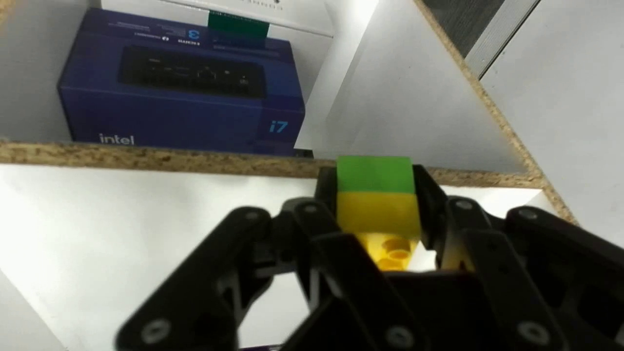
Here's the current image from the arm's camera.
deeper of the spot at 546,32 and the dark blue box at 182,97:
The spot at 546,32.
the spot at 90,182 vs the spot at 342,297 farther:
The spot at 90,182.
measured depth of the spot at 149,115:
265 mm.
